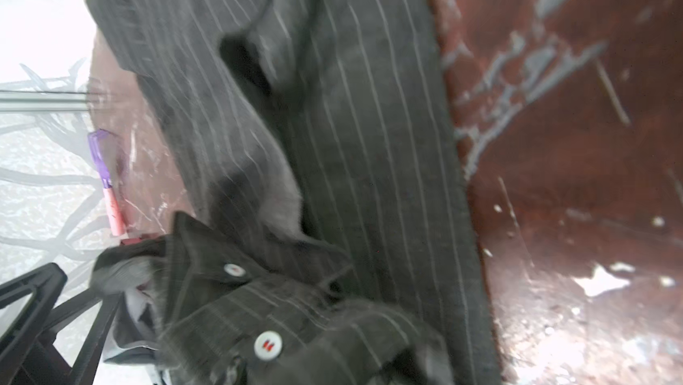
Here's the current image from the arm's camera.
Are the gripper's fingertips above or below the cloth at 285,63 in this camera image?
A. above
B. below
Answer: B
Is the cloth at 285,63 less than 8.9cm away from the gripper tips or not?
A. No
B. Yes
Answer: A
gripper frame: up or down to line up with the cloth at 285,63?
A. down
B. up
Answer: B
